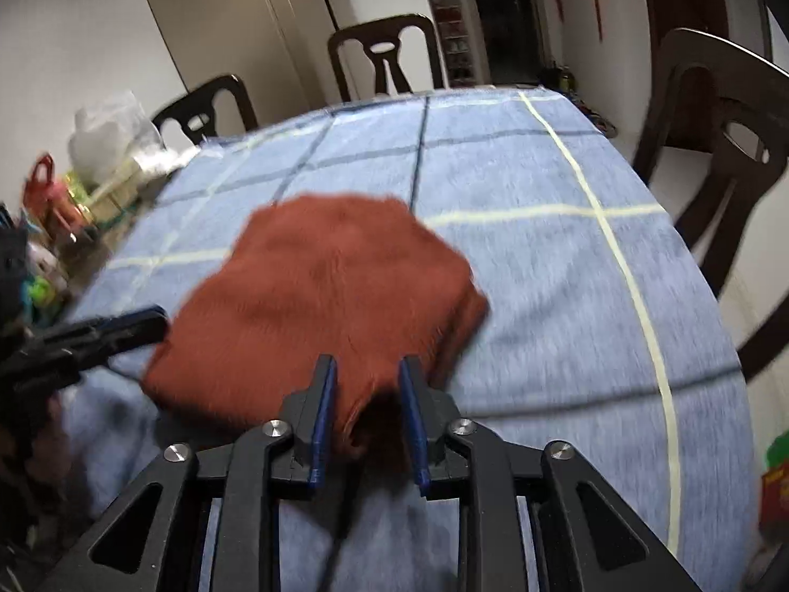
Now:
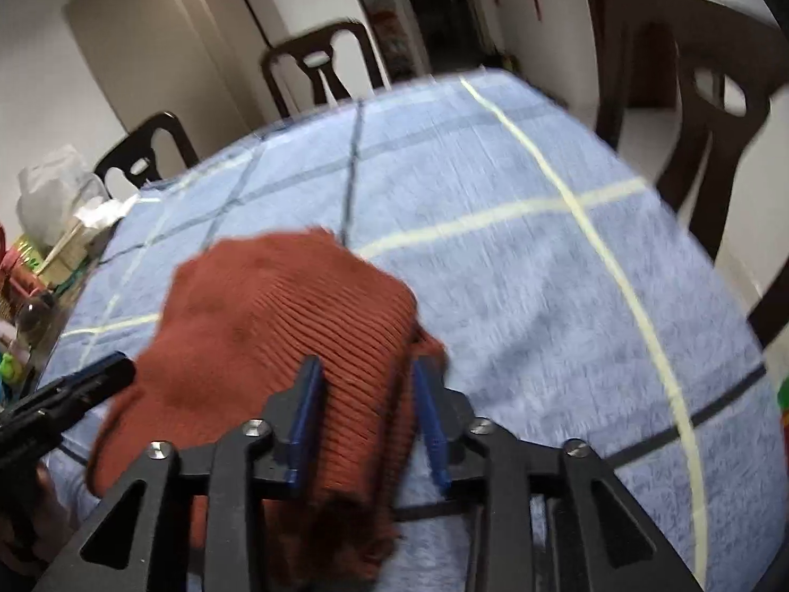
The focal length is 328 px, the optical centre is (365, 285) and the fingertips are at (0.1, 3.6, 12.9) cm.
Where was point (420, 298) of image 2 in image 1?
[472, 264]
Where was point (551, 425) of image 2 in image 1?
[562, 364]
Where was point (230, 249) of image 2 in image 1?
[313, 202]
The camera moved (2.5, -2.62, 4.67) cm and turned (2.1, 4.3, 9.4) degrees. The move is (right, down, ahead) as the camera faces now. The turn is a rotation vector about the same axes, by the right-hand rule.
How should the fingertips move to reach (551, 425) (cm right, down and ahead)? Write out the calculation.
Match in image 1: (562, 364)
Lens distortion: too large to triangulate
Estimated depth ~ 11.3 cm
Right of the camera ~ 7.9 cm
Down from the camera ~ 5.9 cm
From the fingertips = (right, down, depth) - fingertips = (7.9, 5.9, 11.3) - (0.1, 3.6, 12.9) = (7.8, 2.3, -1.6) cm
Between the fingers? no
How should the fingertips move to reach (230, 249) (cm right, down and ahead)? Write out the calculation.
Match in image 1: (313, 202)
Lens distortion: too large to triangulate
Estimated depth ~ 22.7 cm
Right of the camera ~ -10.0 cm
Down from the camera ~ -2.6 cm
From the fingertips = (right, down, depth) - fingertips = (-10.0, -2.6, 22.7) - (0.1, 3.6, 12.9) = (-10.1, -6.2, 9.8) cm
Between the fingers? no
